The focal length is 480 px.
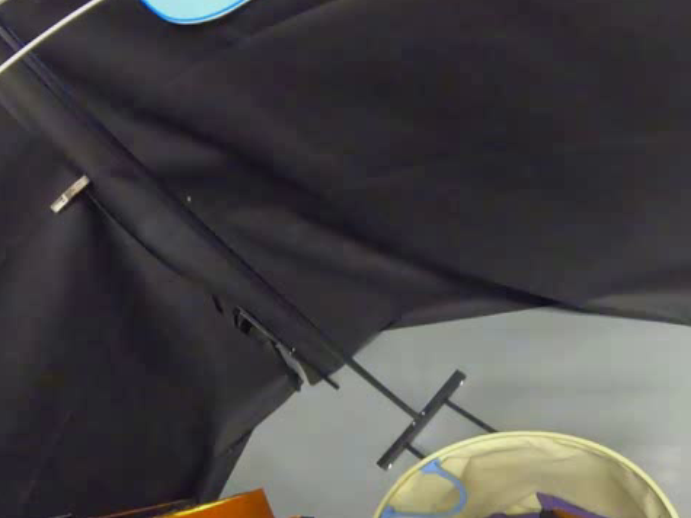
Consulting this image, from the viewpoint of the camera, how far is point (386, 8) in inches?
20.21

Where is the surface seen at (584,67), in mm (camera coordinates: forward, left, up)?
(488, -285, 287)

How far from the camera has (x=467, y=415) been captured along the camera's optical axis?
0.954 metres

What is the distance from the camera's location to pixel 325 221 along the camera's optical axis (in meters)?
0.917

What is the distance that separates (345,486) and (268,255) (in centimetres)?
69.3

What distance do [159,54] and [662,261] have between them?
955mm

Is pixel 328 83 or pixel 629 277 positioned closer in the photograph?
pixel 328 83

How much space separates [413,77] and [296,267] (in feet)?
1.963

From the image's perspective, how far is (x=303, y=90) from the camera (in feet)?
2.177

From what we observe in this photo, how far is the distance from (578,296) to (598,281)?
6.6 cm

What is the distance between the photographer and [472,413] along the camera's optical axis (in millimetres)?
963

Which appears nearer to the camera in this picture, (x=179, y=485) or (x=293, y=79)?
(x=293, y=79)

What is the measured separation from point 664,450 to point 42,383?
1.382 metres

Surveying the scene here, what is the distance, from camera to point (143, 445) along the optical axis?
1.194m

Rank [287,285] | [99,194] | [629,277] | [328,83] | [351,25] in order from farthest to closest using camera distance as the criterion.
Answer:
1. [287,285]
2. [99,194]
3. [629,277]
4. [328,83]
5. [351,25]

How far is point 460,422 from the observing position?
0.982 meters

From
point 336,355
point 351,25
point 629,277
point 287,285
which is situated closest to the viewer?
point 351,25

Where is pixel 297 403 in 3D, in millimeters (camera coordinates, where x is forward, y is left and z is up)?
(1354, 156, -495)

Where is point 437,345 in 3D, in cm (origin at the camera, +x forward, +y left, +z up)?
(114.5, -23.2, -24.9)

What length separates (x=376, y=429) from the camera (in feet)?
3.690

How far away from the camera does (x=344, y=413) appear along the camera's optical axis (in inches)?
48.21

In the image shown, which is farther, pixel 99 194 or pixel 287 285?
pixel 287 285

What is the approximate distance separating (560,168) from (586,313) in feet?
1.579
